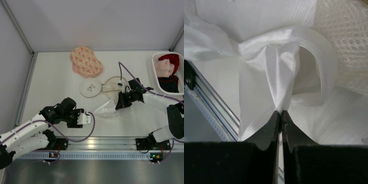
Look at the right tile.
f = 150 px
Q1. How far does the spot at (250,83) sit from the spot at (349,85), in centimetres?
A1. 15.9 cm.

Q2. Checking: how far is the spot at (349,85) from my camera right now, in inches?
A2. 5.8 in.

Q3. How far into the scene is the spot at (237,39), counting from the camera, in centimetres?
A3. 25.4 cm.

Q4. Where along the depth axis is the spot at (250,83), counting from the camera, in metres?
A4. 0.256 m.

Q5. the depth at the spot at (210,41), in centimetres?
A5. 23.5 cm.

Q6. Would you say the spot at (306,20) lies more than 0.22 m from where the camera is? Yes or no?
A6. No.

